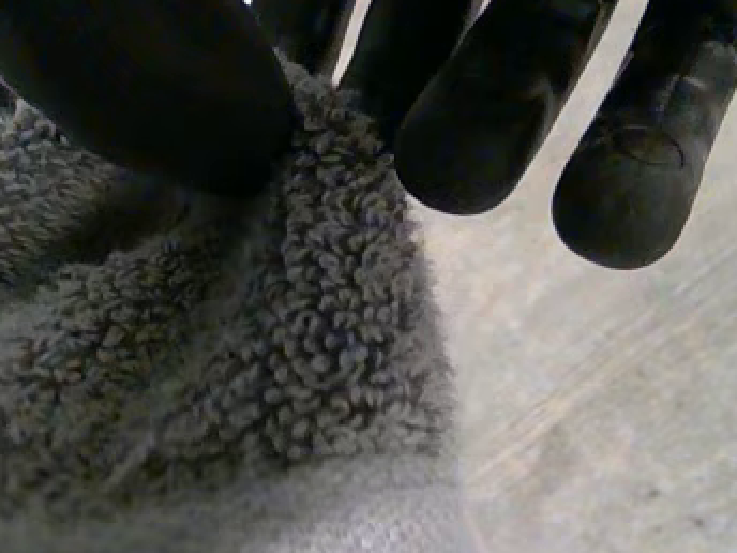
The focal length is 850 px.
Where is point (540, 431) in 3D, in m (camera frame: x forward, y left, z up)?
(0.730, -0.148, -0.133)

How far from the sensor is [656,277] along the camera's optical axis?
0.69m

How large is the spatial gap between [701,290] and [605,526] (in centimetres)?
20.5

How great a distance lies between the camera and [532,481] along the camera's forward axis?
0.73 m

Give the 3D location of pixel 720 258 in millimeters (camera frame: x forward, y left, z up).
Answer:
(664, -275, 14)

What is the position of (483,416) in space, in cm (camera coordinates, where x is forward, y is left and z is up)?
(76.3, -10.3, -12.6)

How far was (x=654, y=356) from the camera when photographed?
0.68 m

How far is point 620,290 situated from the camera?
2.315 ft

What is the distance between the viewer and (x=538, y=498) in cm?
72.5

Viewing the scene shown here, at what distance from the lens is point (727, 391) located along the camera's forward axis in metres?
0.65

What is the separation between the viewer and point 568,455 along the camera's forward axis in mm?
714

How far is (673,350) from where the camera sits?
676 millimetres

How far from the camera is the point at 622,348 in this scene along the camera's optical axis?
2.294ft
